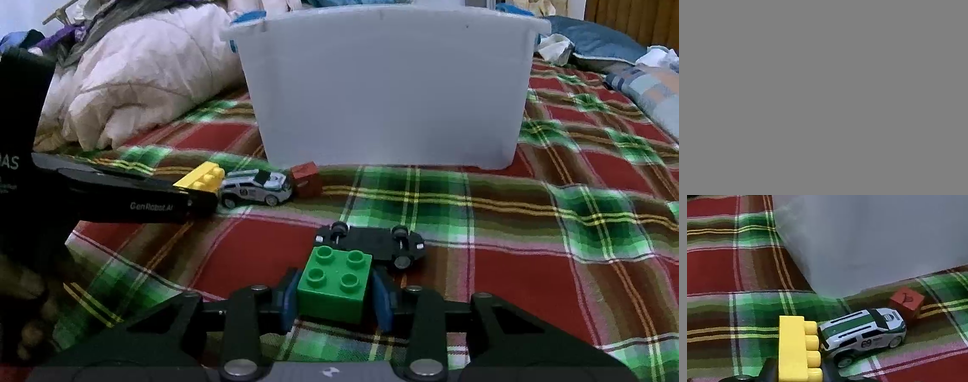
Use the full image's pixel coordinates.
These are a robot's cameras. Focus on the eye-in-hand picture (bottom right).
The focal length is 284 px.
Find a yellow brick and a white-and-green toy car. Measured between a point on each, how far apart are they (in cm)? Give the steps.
Yellow brick: pixel (796, 359), depth ≈ 14.2 cm
White-and-green toy car: pixel (863, 340), depth ≈ 17.0 cm
Difference in the image plane ≈ 4.1 cm
Depth difference = 17.0 − 14.2 = 2.8 cm
Distance = √(difference in the image plane² + depth difference²) = √(4.1² + 2.8²) = 5.0 cm
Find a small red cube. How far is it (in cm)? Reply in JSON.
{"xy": [905, 300], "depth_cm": 19.2}
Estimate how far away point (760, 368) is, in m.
0.171
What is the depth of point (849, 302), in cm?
22.1
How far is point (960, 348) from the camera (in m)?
0.178
